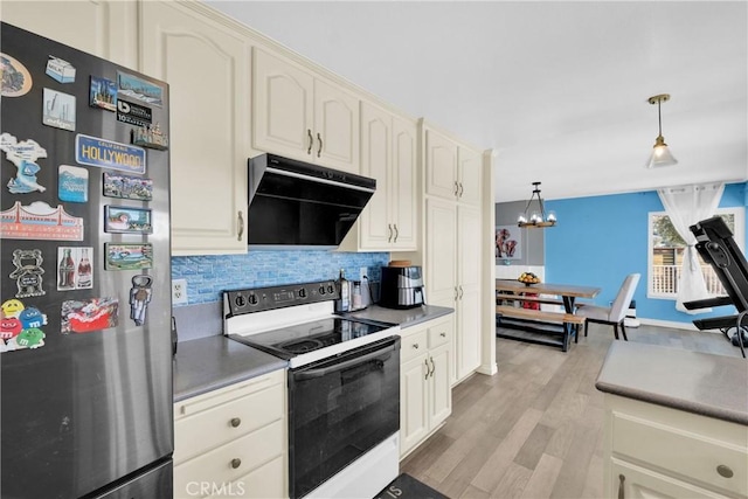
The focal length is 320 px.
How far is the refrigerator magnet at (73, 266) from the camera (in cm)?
79.8
